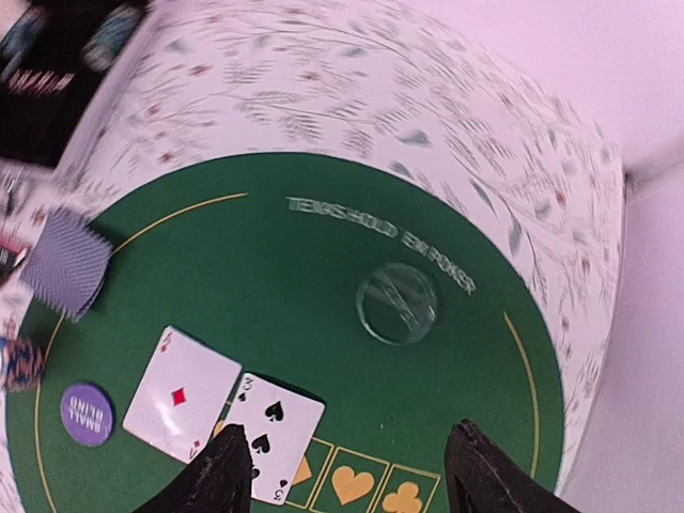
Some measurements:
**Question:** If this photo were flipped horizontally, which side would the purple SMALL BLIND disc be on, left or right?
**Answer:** Right.

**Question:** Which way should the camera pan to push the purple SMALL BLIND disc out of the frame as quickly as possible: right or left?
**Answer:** Right.

